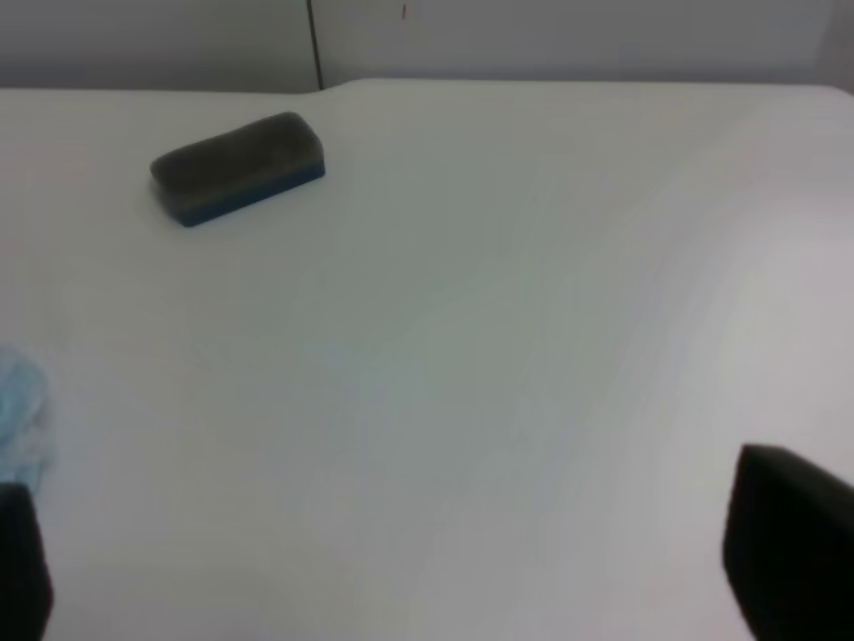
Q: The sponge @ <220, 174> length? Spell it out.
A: Eleven centimetres.
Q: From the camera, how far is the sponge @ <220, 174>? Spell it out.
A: Fifty-four centimetres.
